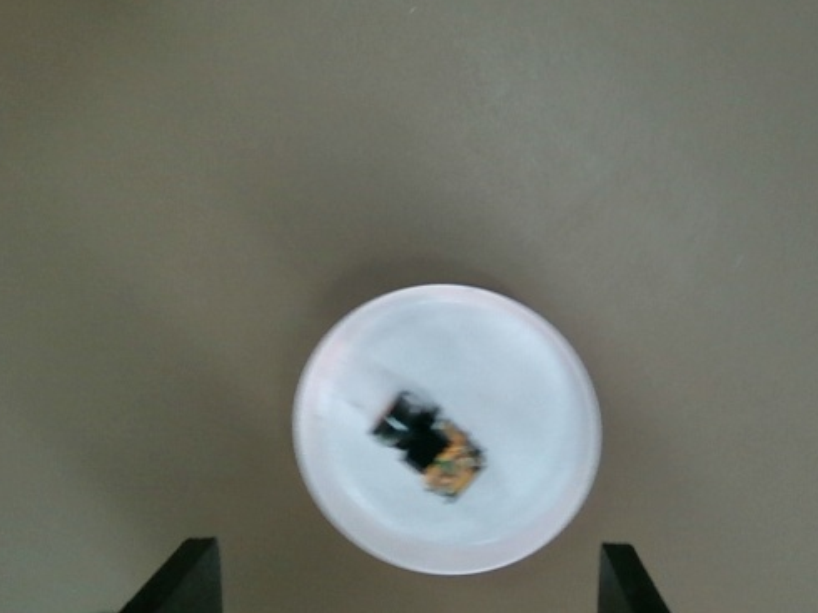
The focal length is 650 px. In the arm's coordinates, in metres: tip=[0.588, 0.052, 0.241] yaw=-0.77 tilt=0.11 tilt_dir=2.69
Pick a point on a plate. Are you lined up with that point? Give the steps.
Plate: at (466, 349)
Where the gripper would land: (476, 363)
Offset right in the picture: about -0.006 m
Offset up in the picture: about 0.009 m
Picture right, in the arm's axes = (cos(yaw), sin(yaw)) = (cos(-0.77), sin(-0.77)) = (0.718, -0.696)
Picture up, in the arm's axes = (-sin(yaw), cos(yaw)) = (0.696, 0.718)
Move = offset right * picture right + offset up * picture up = -0.006 * (0.718, -0.696) + 0.009 * (0.696, 0.718) = (0.002, 0.011) m
Target = tip + move = (0.588, 0.052) + (0.002, 0.011) = (0.590, 0.063) m
Distance to move = sqrt(0.002^2 + 0.011^2) = 0.011 m
Lined up (within 0.02 m)? 0.011 < 0.02, so yes
